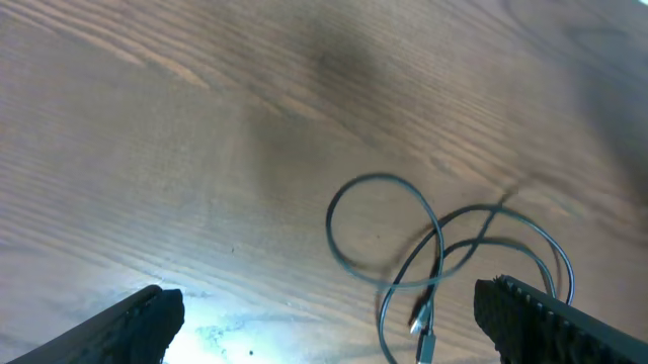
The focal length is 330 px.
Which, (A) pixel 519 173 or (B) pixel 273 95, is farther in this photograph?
(A) pixel 519 173

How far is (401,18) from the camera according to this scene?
377 millimetres

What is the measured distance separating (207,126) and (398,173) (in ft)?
0.650

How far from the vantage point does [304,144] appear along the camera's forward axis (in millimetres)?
331

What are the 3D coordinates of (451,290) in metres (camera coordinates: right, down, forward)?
(0.132, 0.115, 0.346)

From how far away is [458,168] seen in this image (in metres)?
0.368

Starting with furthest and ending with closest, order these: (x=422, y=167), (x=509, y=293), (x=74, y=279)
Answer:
1. (x=422, y=167)
2. (x=74, y=279)
3. (x=509, y=293)

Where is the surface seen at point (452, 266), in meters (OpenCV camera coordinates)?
(0.134, 0.090, 0.350)

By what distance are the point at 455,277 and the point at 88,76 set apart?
407 millimetres

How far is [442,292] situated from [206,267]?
0.239 metres

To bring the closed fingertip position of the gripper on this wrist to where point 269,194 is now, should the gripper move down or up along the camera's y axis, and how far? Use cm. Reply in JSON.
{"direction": "up", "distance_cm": 2.2}

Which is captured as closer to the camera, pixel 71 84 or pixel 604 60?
pixel 71 84

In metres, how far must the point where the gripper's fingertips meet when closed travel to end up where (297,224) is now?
0.225

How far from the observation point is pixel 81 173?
0.281 meters

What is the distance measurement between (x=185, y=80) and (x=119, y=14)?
0.085 m

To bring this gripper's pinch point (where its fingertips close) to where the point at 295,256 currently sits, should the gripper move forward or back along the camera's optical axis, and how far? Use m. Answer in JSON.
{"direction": "forward", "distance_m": 0.219}

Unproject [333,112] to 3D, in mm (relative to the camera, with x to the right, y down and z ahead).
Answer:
(7, -73, 342)

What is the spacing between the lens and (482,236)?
0.363 meters

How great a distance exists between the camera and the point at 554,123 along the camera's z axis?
16.08 inches

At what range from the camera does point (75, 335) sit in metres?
0.066

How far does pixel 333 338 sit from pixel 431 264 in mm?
126

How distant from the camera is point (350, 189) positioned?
33.5cm

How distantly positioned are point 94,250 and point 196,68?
0.613ft

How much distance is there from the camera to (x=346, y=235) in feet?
1.077

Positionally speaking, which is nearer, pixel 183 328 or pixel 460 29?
pixel 183 328

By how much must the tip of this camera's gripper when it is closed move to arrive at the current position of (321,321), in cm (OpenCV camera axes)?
(-0.4, 9.8, 21.6)

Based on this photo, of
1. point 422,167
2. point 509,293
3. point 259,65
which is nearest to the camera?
point 509,293
